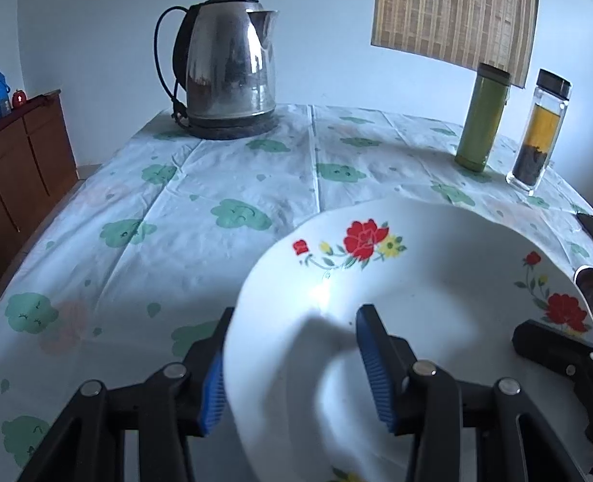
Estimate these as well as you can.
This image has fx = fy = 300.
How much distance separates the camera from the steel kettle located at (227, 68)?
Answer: 396mm
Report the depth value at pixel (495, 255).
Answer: 142mm
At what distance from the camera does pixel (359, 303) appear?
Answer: 140mm
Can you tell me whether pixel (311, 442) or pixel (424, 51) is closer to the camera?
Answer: Pixel (311, 442)
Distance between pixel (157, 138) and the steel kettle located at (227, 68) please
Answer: 171mm
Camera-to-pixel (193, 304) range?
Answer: 206mm
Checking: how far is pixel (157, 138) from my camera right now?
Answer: 450mm
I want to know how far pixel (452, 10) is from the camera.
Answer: 1186mm
